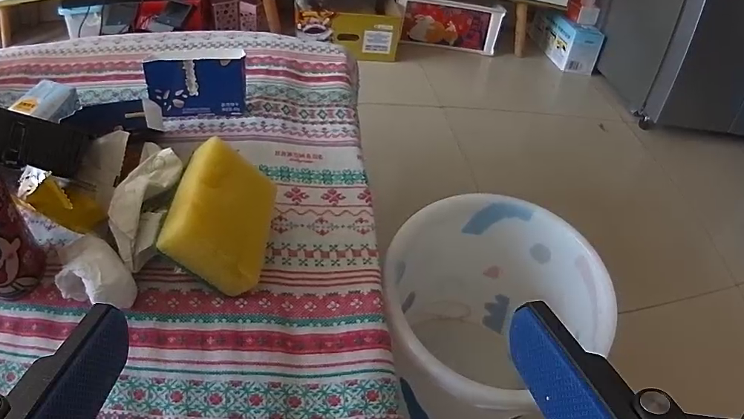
Would rotating the camera to the left push the yellow sponge further from the centre of view?
[a] yes [b] no
[b]
Turn this picture through a half turn: is the yellow sponge then on the left or right of it?
[a] right [b] left
[a]
